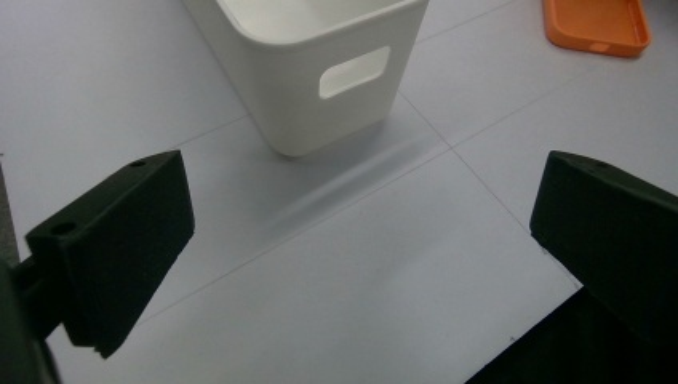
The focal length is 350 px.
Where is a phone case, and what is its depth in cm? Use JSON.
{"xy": [595, 24], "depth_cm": 28.8}
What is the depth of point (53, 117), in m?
0.224
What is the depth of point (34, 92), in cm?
23.3
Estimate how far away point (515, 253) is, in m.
0.193
